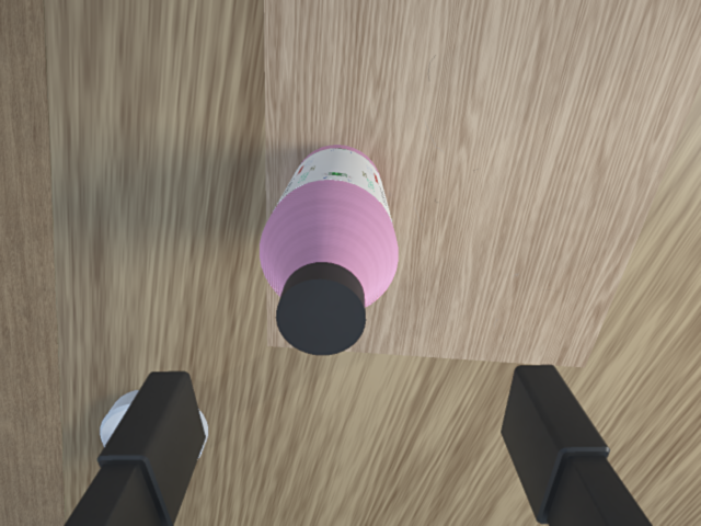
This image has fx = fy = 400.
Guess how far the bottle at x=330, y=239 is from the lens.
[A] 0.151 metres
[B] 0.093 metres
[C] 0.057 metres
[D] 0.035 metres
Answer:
A
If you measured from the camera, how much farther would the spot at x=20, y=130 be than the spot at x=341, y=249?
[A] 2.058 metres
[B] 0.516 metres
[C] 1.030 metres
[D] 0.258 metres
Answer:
C
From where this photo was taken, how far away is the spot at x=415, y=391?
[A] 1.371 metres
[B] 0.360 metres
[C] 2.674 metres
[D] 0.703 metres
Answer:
B
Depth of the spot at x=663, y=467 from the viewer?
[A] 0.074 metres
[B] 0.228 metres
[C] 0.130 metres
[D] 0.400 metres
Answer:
D
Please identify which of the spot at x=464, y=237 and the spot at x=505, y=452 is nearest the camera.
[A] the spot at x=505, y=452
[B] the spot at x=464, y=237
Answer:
B
